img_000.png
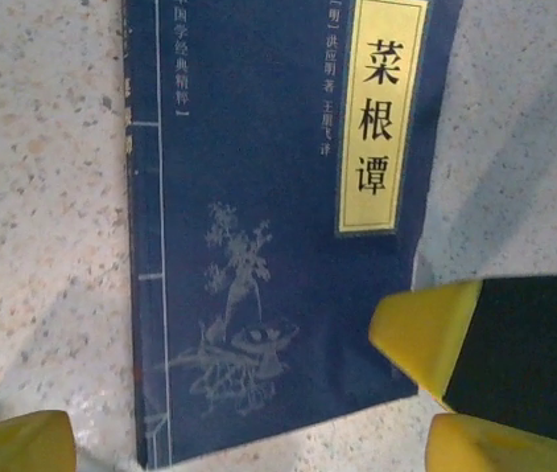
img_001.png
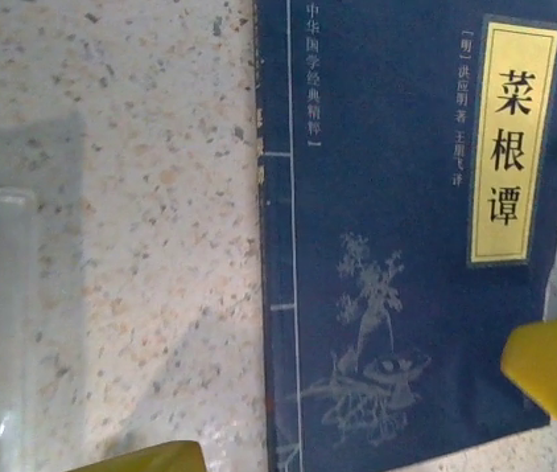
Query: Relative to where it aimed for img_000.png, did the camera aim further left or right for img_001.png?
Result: left
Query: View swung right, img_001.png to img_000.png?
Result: yes
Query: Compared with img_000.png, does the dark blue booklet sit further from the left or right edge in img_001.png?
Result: left
